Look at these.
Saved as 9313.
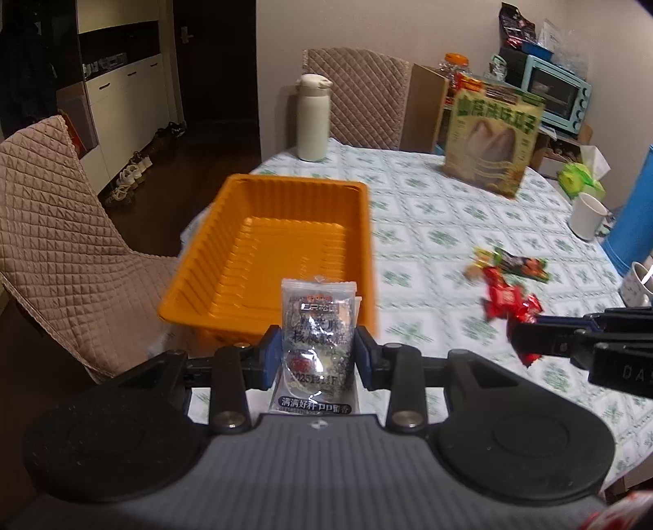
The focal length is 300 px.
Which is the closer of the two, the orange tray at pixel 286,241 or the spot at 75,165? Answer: the orange tray at pixel 286,241
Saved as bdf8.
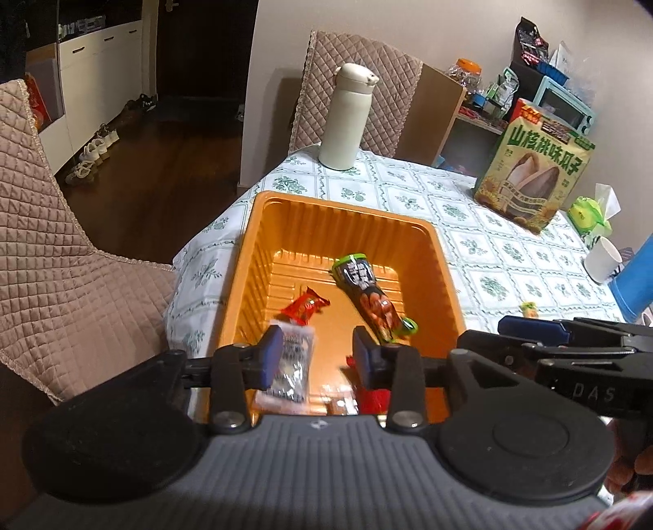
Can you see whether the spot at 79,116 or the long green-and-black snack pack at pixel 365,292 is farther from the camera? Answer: the spot at 79,116
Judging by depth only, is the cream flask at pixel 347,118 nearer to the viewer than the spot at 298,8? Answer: yes
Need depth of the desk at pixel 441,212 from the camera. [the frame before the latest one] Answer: 521 millimetres
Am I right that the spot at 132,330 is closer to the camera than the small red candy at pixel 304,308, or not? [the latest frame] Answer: no
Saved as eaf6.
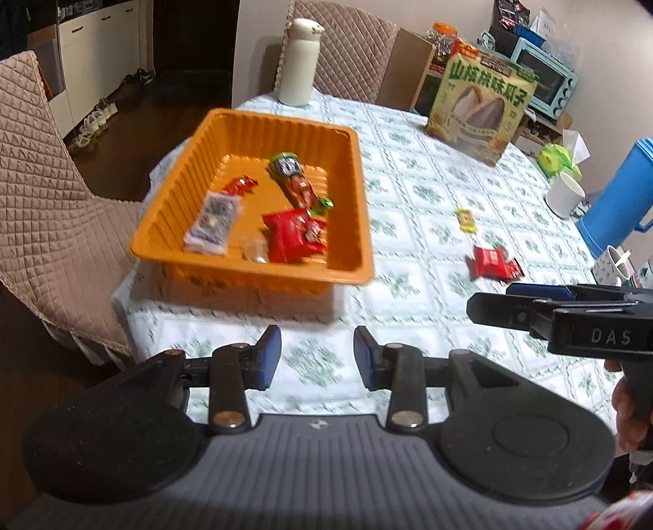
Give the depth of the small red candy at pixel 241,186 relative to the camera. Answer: 362 millimetres
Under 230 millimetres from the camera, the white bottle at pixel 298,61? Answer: no
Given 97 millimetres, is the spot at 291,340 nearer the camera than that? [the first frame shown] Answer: no
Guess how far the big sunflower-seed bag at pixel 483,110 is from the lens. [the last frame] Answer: 508 millimetres
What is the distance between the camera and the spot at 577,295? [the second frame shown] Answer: 435 millimetres
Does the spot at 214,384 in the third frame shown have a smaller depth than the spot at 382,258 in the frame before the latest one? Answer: yes
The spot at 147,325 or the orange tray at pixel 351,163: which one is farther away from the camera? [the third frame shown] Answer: the orange tray at pixel 351,163
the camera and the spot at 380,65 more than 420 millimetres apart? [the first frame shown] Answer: yes
